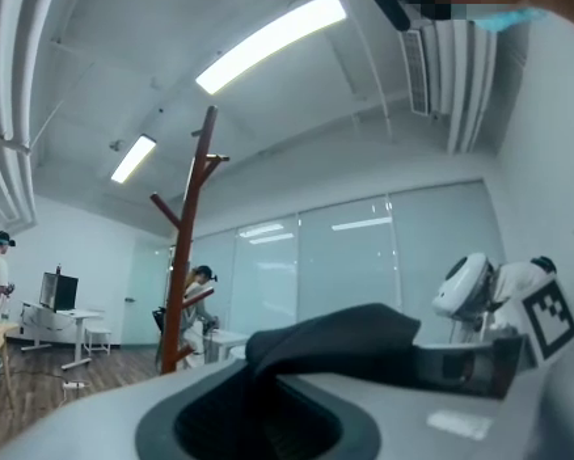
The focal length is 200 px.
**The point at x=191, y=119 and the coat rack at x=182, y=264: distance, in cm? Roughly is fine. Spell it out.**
Two hundred ninety-three centimetres.

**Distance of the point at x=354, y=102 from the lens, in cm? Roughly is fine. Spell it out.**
Two hundred forty-five centimetres.

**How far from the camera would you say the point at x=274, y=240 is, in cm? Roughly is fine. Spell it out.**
Two hundred ninety-one centimetres.

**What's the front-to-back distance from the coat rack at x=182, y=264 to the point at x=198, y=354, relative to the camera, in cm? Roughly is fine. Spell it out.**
One hundred forty centimetres.

